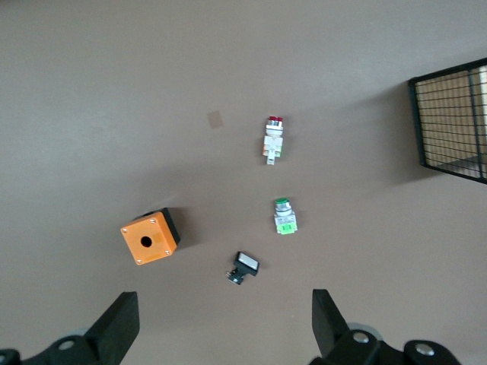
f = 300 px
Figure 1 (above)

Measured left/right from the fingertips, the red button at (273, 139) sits 2.2 in to the right.
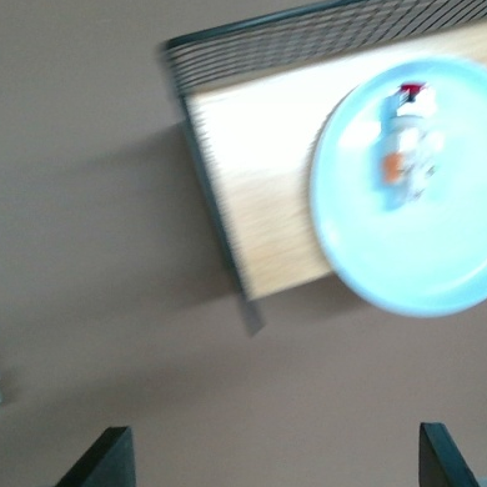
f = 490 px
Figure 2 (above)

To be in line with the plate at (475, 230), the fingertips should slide 5.5 in to the right.
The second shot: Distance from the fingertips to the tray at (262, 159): 8.7 in.
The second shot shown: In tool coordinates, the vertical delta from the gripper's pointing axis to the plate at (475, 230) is 2.4 in up.
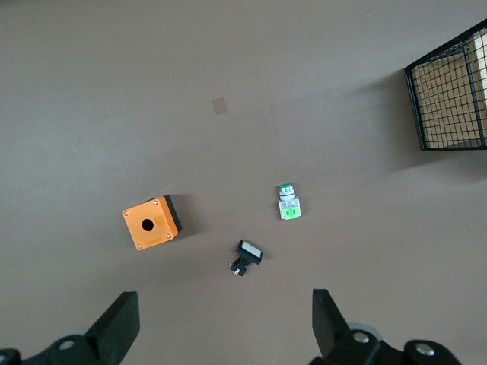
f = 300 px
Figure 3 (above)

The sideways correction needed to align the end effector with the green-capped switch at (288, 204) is 3.5 in to the right.
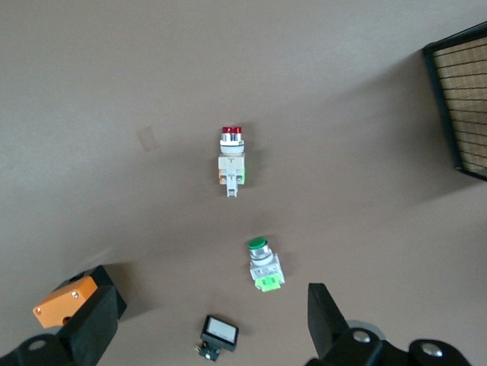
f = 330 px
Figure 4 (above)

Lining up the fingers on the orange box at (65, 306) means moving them 8.0 in to the left and 5.1 in down.
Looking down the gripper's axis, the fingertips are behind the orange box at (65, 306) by 8.9 in.
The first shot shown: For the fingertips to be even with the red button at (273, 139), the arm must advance 13.9 in.
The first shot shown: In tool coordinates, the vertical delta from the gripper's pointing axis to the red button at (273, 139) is 4.4 in up.
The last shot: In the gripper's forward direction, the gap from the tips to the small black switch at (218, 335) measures 10.2 in.
